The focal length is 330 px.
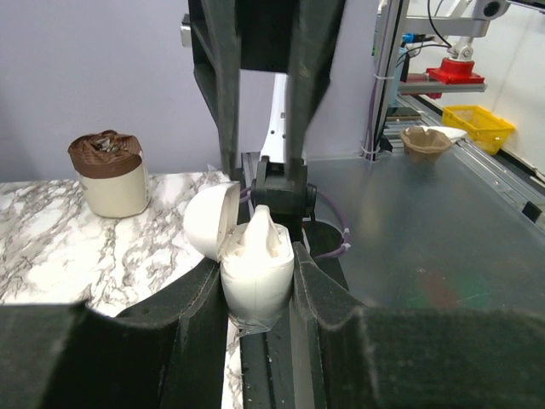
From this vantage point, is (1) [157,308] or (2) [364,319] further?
(1) [157,308]

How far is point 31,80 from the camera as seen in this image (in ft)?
2.033

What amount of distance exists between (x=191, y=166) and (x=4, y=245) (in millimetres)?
374

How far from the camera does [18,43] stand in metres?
0.583

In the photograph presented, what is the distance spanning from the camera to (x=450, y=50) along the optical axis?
1.236 m

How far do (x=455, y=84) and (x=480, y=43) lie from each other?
6.283 feet

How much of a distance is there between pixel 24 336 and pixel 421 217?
0.642 m

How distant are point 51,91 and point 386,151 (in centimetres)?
72.3

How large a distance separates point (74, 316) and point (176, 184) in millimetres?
676

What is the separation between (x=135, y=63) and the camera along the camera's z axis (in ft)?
2.058

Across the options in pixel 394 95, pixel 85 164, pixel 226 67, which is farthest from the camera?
pixel 394 95

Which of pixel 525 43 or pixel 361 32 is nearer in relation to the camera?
pixel 361 32

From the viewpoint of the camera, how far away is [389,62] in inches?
25.98

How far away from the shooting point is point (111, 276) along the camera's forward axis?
484mm

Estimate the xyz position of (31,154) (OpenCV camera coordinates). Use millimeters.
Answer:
(-517, -115, 702)

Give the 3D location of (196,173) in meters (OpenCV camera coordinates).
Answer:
(-0.169, -0.076, 0.720)

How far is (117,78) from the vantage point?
25.16 inches

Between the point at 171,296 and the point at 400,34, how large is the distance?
0.701 metres

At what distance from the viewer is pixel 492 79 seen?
8.362 feet

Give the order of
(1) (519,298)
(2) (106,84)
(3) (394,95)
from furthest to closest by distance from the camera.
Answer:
(3) (394,95) > (2) (106,84) > (1) (519,298)

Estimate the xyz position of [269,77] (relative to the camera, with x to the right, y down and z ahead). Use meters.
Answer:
(-0.011, -0.269, 0.687)

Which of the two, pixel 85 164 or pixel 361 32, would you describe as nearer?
pixel 85 164

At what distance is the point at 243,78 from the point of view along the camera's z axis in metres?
0.680
